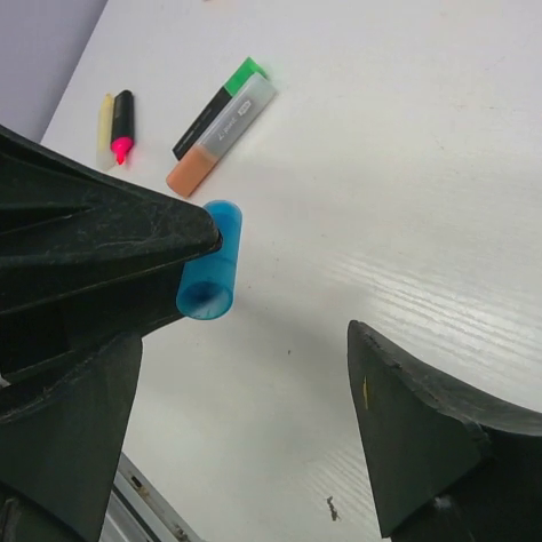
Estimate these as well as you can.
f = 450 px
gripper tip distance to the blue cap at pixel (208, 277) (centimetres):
2.7
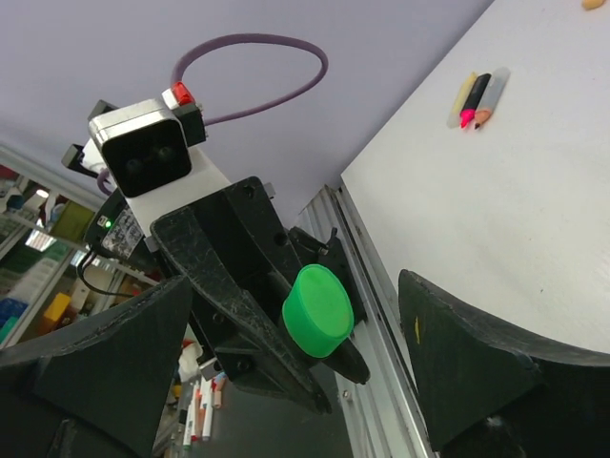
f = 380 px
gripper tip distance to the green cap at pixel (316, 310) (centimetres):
2.0
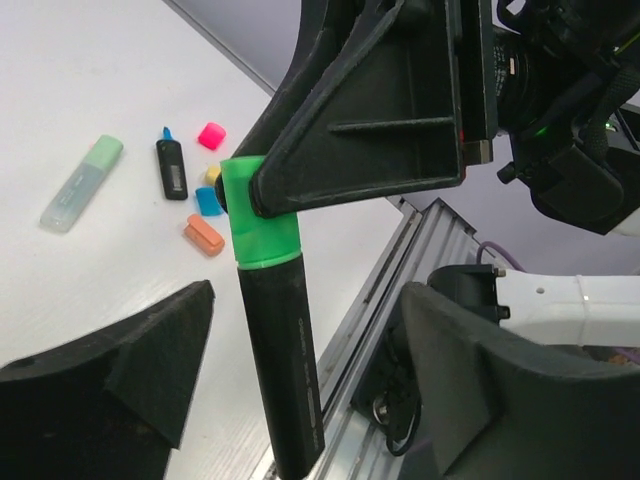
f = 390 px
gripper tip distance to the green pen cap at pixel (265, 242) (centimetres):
3.9
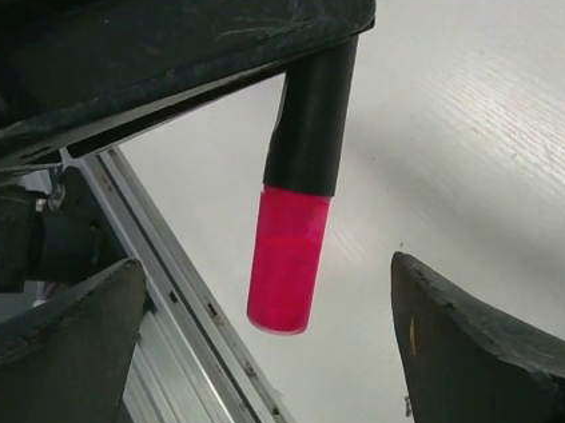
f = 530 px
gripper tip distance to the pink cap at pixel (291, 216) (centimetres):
4.0
